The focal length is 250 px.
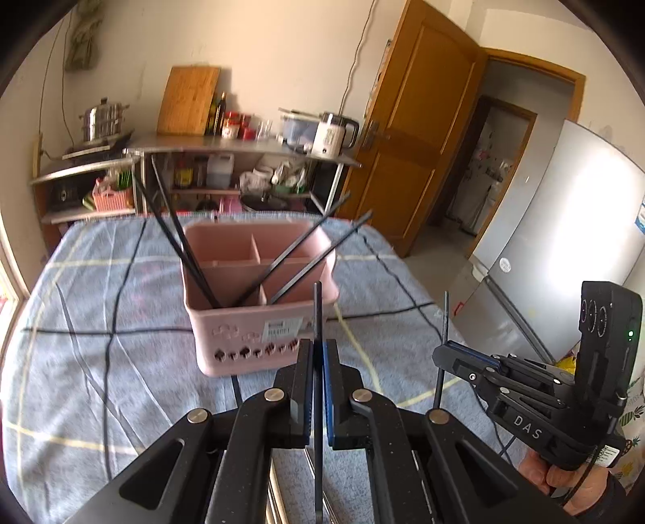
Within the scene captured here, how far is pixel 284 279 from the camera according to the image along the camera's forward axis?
25.5cm

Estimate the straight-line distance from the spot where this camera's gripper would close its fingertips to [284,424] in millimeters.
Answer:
67

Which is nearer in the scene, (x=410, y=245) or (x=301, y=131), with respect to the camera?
(x=301, y=131)

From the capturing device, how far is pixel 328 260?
0.263m

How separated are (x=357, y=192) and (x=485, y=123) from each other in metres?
2.584

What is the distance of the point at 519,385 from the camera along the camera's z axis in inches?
4.31

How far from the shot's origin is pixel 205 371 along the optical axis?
0.823 feet

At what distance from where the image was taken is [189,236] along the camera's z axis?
0.219 m

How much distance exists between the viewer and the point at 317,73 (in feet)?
3.763

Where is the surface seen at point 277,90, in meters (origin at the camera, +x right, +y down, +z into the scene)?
(-0.256, -1.169, 1.163)

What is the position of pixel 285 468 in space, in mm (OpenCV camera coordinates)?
(-35, 186, 194)

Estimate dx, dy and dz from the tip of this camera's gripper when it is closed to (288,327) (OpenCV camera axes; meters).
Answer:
(-0.031, 0.011, 0.115)

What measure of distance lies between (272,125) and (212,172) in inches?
18.94

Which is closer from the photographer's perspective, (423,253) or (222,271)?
(222,271)

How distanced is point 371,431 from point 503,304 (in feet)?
3.328

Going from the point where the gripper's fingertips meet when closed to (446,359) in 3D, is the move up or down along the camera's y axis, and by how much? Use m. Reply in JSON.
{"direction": "down", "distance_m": 0.024}

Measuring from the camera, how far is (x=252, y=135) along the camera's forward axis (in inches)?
48.36

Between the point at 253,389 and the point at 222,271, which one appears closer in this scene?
the point at 222,271

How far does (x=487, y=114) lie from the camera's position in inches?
81.46

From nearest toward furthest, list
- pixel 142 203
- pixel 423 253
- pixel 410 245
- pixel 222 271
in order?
pixel 222 271 < pixel 142 203 < pixel 410 245 < pixel 423 253

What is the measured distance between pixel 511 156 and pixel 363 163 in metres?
2.758

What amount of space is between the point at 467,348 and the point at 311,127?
4.567 ft

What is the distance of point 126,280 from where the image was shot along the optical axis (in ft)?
0.991

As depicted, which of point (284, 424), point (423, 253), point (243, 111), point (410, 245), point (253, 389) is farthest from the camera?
point (423, 253)

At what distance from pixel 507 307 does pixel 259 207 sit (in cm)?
127.5

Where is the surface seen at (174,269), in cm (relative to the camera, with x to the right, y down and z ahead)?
(-23.4, -2.0, 35.0)

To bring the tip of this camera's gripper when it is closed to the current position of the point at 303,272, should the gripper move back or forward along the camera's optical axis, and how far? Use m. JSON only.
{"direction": "forward", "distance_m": 0.073}
